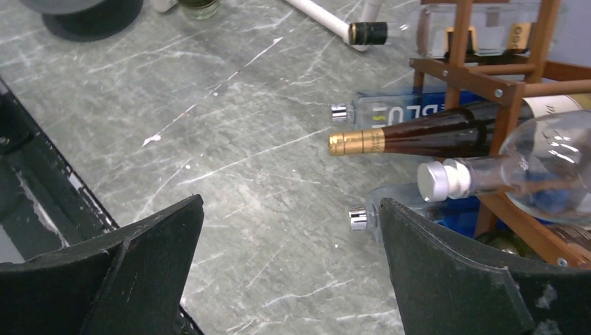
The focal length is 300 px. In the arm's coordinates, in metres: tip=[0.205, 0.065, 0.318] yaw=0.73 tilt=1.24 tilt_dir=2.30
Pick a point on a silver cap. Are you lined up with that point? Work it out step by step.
Silver cap: pixel (431, 174)
Spot straight below the gripper: (296, 257)
Offset right in the image ≈ 0.109 m
Offset up in the image ≈ 0.044 m
Image right, in the arm's axes = (cos(yaw), sin(yaw)) = (cos(0.73), sin(0.73)) = (0.745, 0.667)
Image up, in the arm's axes = (-sin(yaw), cos(yaw)) = (-0.667, 0.745)
Move = offset right × image right + offset up × image up = 0.109 × (0.745, 0.667) + 0.044 × (-0.667, 0.745) = (0.052, 0.105) m
Goal = tip + move = (0.205, 0.065) + (0.052, 0.105) = (0.257, 0.170) m
Distance to move = √(0.052² + 0.105²) = 0.117 m
Lined up (within 0.02 m)? 0.117 ≥ 0.02, so no
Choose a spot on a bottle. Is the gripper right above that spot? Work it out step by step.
Bottle: pixel (450, 134)
Spot straight below the gripper: (296, 257)
Offset right in the image ≈ 0.175 m
Offset up in the image ≈ 0.122 m
Image right, in the arm's axes = (cos(yaw), sin(yaw)) = (cos(0.73), sin(0.73)) = (0.745, 0.667)
Image up, in the arm's axes = (-sin(yaw), cos(yaw)) = (-0.667, 0.745)
Move = offset right × image right + offset up × image up = 0.175 × (0.745, 0.667) + 0.122 × (-0.667, 0.745) = (0.049, 0.208) m
Goal = tip + move = (0.205, 0.065) + (0.049, 0.208) = (0.254, 0.273) m
Distance to move = √(0.049² + 0.208²) = 0.214 m
Lined up (within 0.02 m)? 0.214 ≥ 0.02, so no
